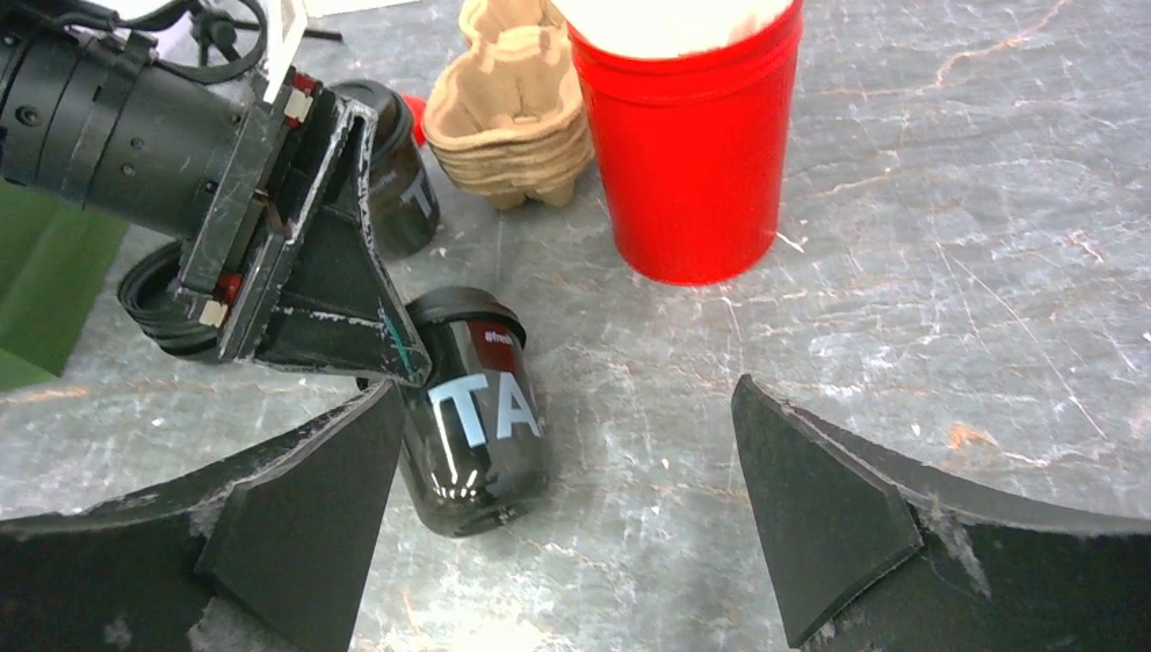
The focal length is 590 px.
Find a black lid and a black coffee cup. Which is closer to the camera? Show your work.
Black lid: pixel (449, 304), depth ≈ 28.6 cm
Black coffee cup: pixel (477, 448), depth ≈ 25.6 cm
Compare the depths: 25.6 < 28.6
Closer: black coffee cup
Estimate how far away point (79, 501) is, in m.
0.369
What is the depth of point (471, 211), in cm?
43.9
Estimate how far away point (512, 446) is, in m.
0.262
